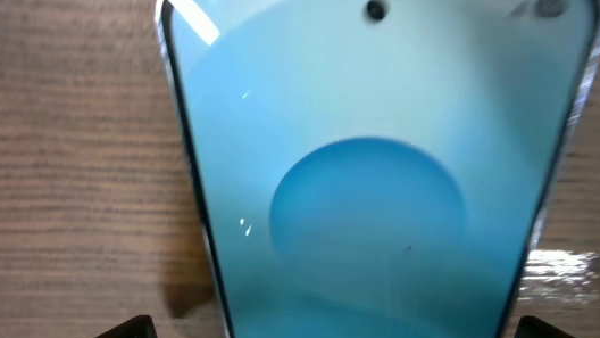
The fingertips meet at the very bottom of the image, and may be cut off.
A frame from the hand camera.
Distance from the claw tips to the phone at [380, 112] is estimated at 5.9 centimeters.
